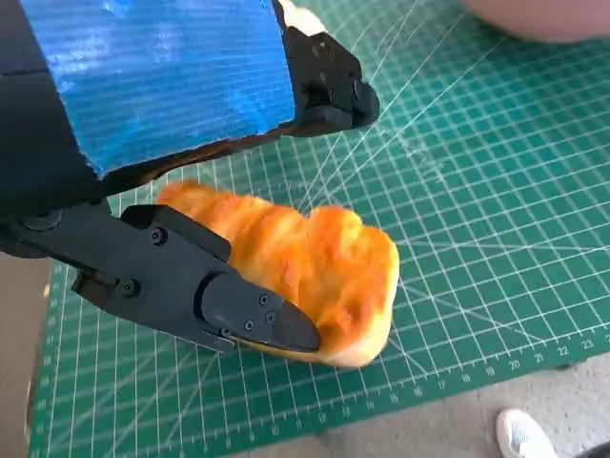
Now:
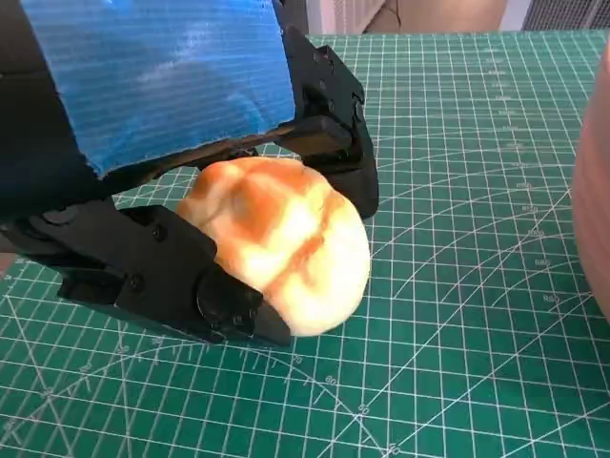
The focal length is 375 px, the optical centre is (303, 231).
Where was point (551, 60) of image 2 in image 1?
out of view
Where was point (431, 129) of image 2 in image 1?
out of view
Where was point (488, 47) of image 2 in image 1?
out of view
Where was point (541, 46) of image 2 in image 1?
out of view
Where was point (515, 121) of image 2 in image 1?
out of view
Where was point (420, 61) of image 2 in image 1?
out of view
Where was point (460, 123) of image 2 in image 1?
out of view
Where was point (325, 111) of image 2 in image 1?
on the gripper
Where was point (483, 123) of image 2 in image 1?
out of view
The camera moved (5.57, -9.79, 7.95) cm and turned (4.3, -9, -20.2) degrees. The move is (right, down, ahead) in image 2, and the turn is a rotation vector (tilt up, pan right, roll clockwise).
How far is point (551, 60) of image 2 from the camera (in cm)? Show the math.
Same point in image 1: out of view, so can't triangulate
Depth by eye ≈ 25.9 cm
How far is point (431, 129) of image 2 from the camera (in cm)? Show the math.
Same point in image 1: out of view, so can't triangulate
Depth by eye ≈ 23.5 cm
